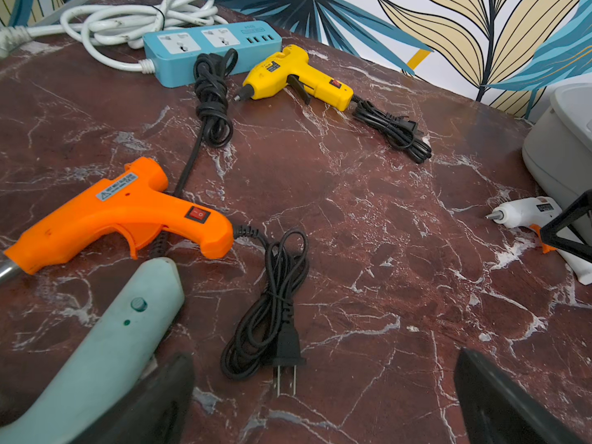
- find the forward offset of the grey label from the fingertips along the tool axis
Answer in m. Tell me briefly.
- Roughly 0.127 meters ahead of the tips.
- The grey label sideways from the fingers: how far (m)? Tell me briefly.
- About 0.152 meters to the left, I think.
- Side offset from my fingertips to the orange glue gun (m)? Tell me briefly.
- 0.141 meters to the left.
